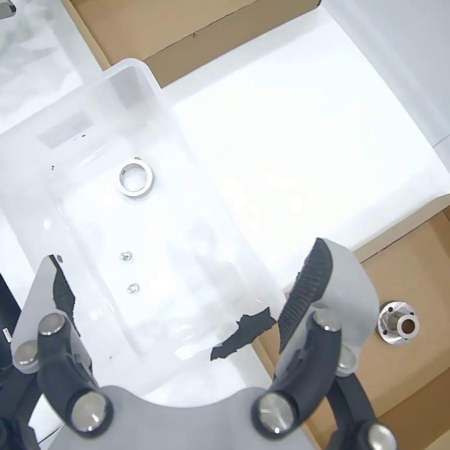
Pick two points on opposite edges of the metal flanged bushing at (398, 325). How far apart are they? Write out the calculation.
True span ≈ 5.4 cm
Edges: (398, 301), (398, 344)
Apparent span = 344 − 301 = 43 px
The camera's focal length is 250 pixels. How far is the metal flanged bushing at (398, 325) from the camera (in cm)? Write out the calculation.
Depth = focal length × true span / apparent span = 250 × 5.4 / 43 = 31.4 cm
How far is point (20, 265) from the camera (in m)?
0.341
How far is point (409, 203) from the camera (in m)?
0.330
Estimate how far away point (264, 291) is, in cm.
25.2
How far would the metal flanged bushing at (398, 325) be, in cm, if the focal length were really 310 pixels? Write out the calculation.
Depth = focal length × true span / apparent span = 310 × 5.4 / 43 = 38.9 cm
